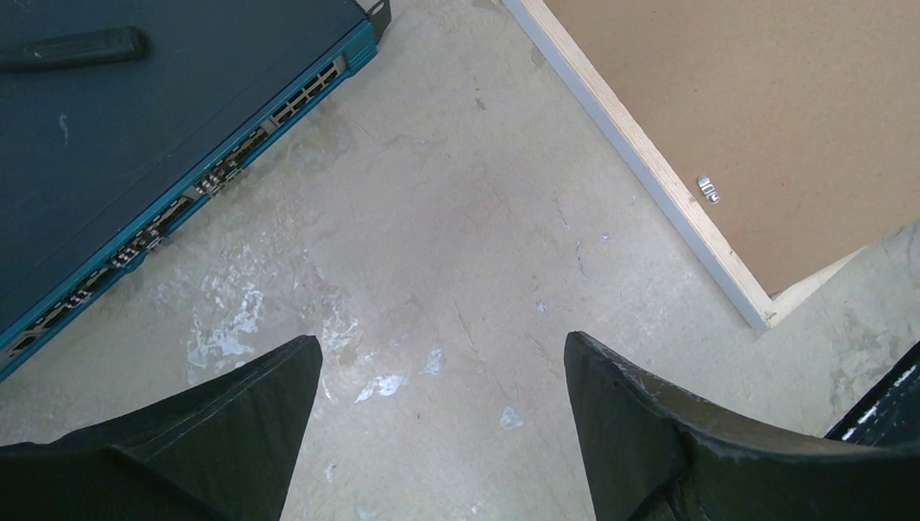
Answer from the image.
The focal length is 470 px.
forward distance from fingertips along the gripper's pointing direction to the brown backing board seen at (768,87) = 26 cm
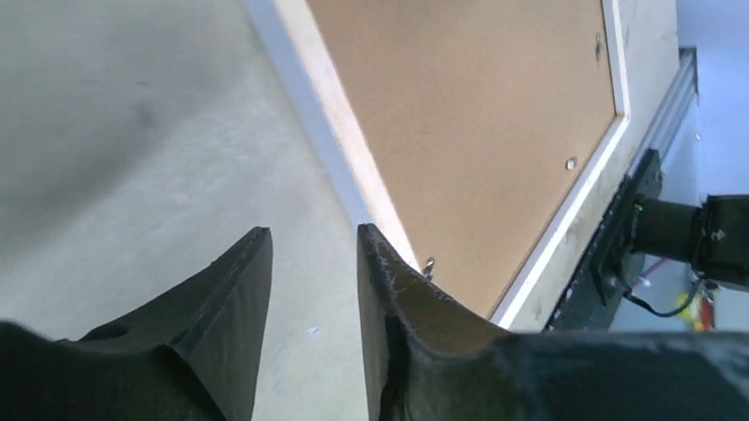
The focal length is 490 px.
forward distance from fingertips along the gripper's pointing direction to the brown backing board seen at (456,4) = 17 cm
